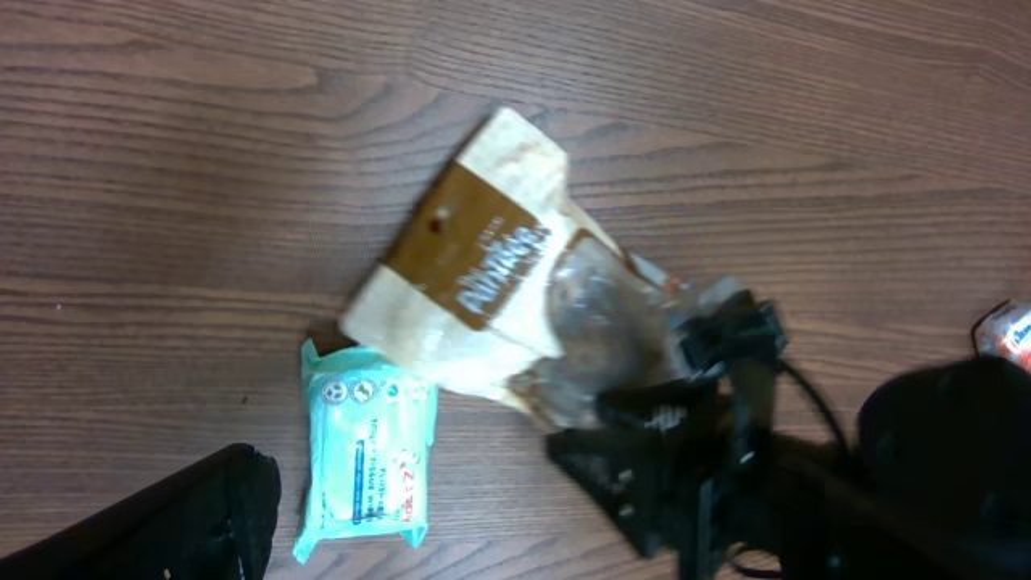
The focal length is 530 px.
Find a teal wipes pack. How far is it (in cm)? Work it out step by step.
Location: (371, 403)
Edges: (363, 534), (370, 349)
Apparent span = √((370 − 363)² + (534 − 349)²) = 185 px
Physical span ≈ 10.6 cm
Distance from the camera = focal length × physical span ÷ apparent span = 530 × 10.6 ÷ 185 = 30.4 cm
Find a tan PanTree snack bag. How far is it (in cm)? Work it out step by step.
Location: (503, 297)
Edges: (416, 212), (642, 369)
Apparent span = √((642 − 416)² + (369 − 212)²) = 275 px
Physical span ≈ 16.4 cm
Distance from the camera = focal length × physical span ÷ apparent span = 530 × 16.4 ÷ 275 = 31.6 cm
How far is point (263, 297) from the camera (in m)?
0.29
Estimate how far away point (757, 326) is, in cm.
23.0
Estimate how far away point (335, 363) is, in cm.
28.7
